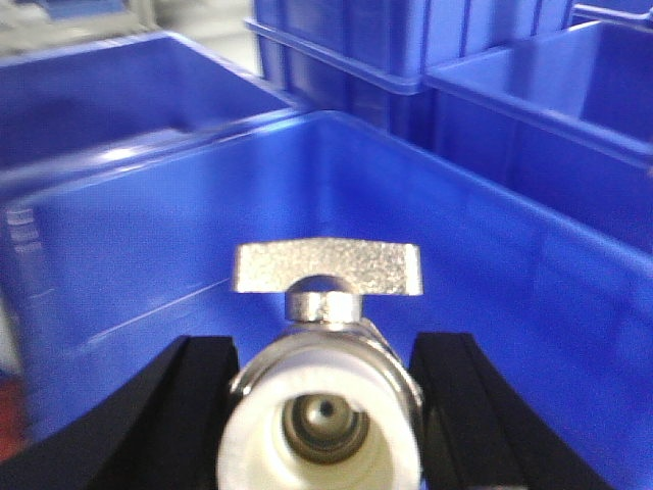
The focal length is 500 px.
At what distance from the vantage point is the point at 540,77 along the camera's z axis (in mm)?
708

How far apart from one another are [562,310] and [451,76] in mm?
329

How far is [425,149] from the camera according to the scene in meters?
0.65

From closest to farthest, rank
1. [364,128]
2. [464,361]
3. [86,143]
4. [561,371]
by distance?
[464,361] < [561,371] < [364,128] < [86,143]

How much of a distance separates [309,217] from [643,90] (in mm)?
526

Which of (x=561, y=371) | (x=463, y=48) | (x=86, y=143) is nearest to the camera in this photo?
(x=561, y=371)

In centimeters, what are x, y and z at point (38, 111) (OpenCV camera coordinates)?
(-43.4, -17.5, 79.9)

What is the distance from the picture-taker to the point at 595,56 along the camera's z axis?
2.468 ft

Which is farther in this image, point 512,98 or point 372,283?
point 512,98

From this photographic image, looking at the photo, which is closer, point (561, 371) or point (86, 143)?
point (561, 371)

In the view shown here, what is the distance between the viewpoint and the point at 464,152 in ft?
1.98

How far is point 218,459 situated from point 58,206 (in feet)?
1.29

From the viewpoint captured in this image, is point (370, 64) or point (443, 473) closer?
point (443, 473)

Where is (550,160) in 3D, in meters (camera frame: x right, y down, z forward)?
(0.233, -0.061, 0.498)

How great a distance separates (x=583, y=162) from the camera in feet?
1.53

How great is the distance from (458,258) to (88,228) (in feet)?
1.05

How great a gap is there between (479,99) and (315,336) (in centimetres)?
49.6

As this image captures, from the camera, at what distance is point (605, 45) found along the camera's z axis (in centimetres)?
74.4

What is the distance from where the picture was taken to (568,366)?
363mm

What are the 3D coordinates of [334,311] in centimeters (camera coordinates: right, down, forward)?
(0.5, 2.0, 11.2)

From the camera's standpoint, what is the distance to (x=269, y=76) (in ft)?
2.90

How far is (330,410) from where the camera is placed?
10.9cm

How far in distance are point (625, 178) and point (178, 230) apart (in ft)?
1.34
